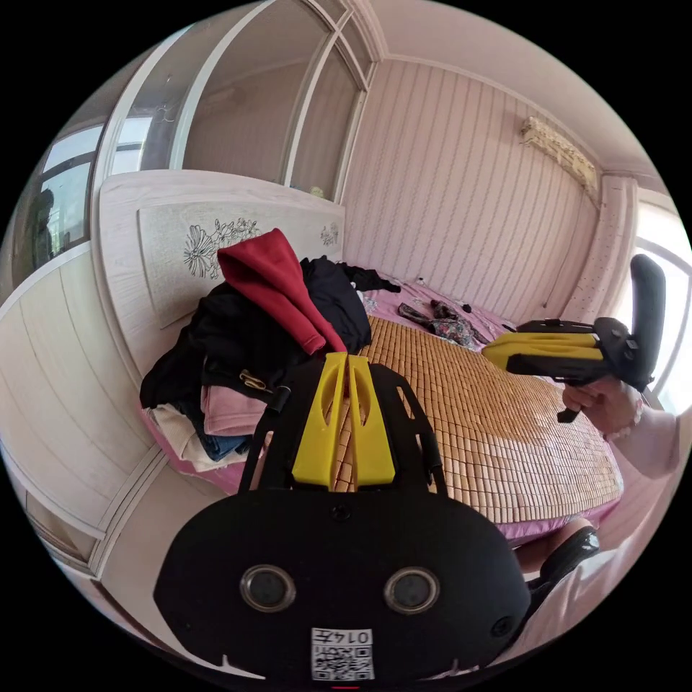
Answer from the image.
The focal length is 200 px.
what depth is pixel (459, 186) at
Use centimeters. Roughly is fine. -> Roughly 143 cm from the viewpoint.
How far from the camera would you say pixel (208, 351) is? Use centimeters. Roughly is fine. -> It's 30 cm away.
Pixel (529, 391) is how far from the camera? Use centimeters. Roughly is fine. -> That's 86 cm.
